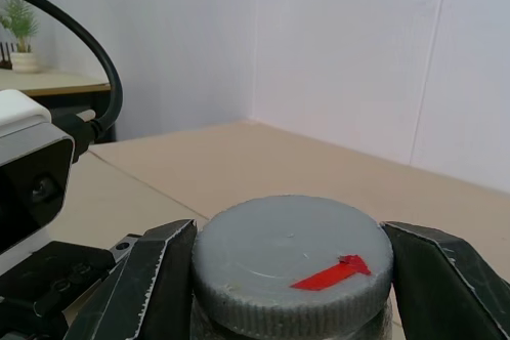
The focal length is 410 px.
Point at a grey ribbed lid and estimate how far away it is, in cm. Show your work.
Pixel: (288, 259)
Opposite edges: (195, 268), (390, 268)
Size in pixels = 390 - 195 = 195 px
True size ≈ 4.1 cm
Depth = focal length * true size / size in pixels = 410 * 4.1 / 195 = 8.6 cm
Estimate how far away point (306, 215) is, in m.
0.102
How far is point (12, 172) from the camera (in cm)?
12.0
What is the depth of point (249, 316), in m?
0.075
